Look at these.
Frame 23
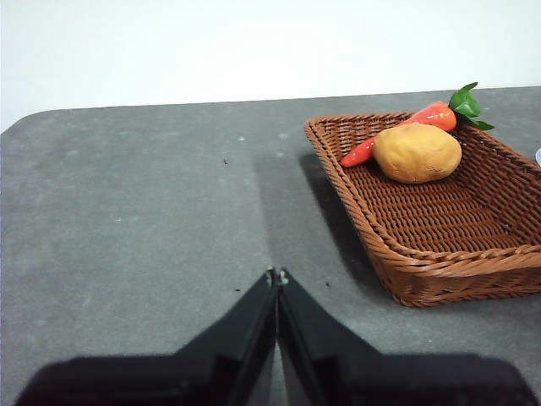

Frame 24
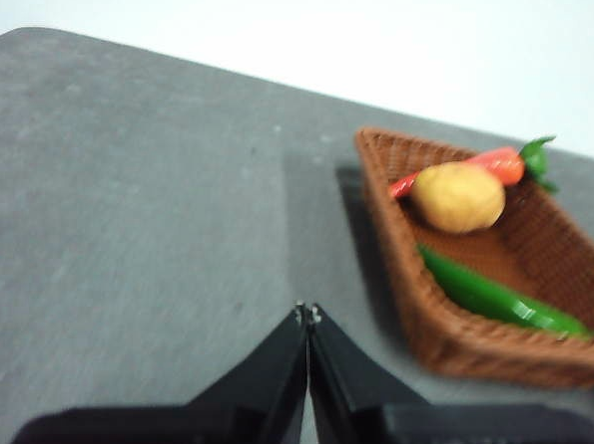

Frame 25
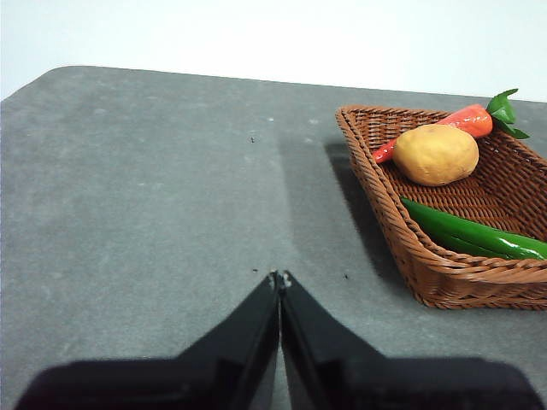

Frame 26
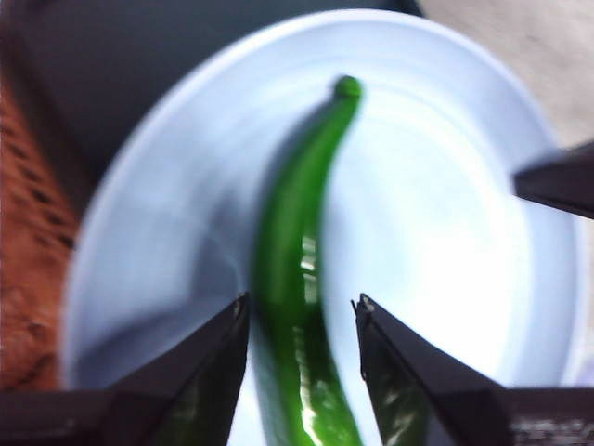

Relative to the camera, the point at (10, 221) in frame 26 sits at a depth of 187 millimetres.
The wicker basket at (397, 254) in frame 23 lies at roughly 249 millimetres from the camera.
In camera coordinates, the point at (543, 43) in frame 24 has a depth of 721 millimetres.
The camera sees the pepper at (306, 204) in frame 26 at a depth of 139 millimetres.
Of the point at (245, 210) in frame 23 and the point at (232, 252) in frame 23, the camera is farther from the point at (245, 210) in frame 23.
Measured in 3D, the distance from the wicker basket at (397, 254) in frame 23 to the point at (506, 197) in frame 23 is 187 millimetres.
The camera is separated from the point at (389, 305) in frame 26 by 192 millimetres.
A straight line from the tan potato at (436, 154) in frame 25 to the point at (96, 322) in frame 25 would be 334 millimetres long.
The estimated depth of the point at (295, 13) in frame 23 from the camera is 675 millimetres.
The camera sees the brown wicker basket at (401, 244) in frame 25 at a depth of 267 millimetres.
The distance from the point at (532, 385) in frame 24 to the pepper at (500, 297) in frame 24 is 62 millimetres.
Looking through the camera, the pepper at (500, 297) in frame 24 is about 317 millimetres away.
